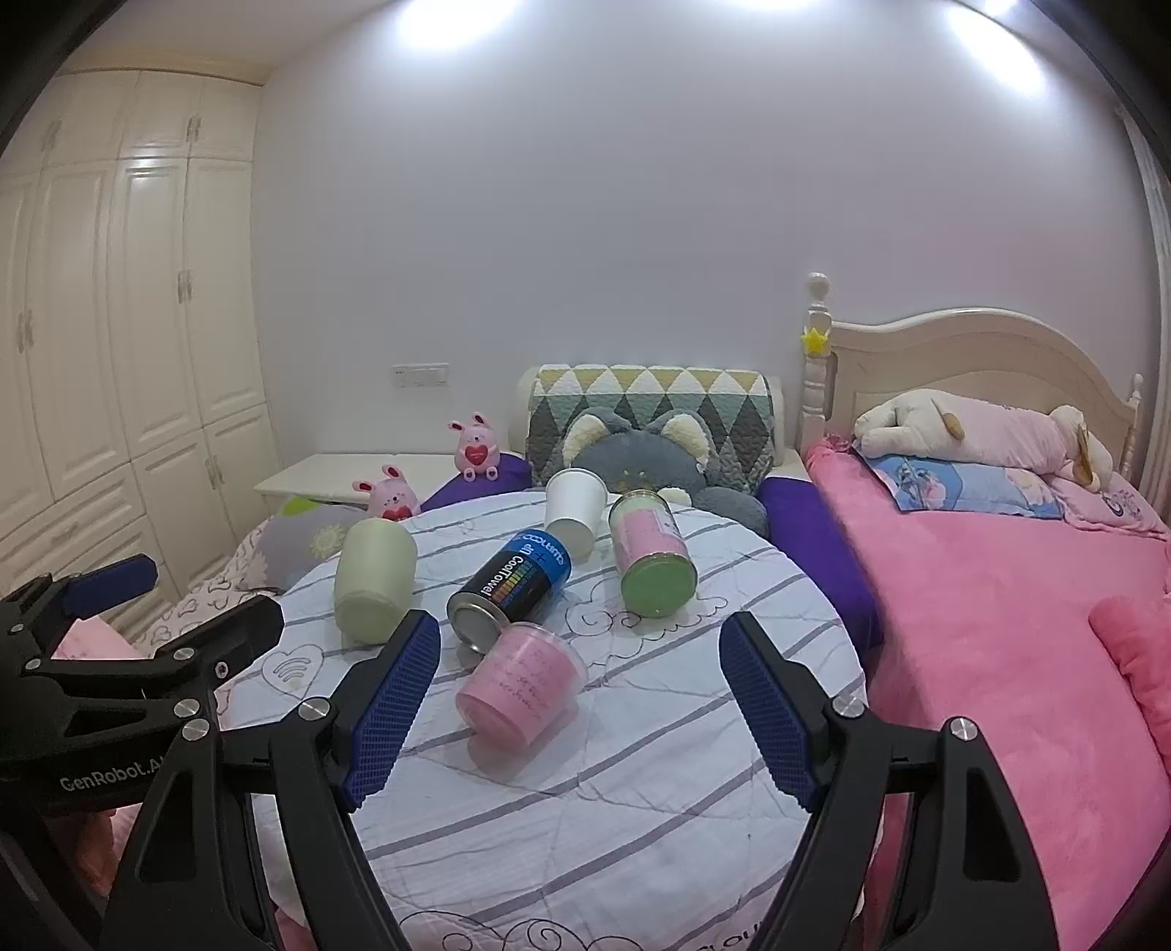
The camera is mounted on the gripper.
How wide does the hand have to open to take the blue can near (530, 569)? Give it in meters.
I'd estimate 0.055 meters.

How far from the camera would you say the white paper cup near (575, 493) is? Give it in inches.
Close to 19.5 inches.

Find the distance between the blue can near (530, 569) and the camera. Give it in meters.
Around 0.366 meters.

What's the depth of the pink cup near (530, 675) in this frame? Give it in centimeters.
26.0 centimeters or so.

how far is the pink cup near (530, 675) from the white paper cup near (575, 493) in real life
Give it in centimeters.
It comes to 26.3 centimeters.

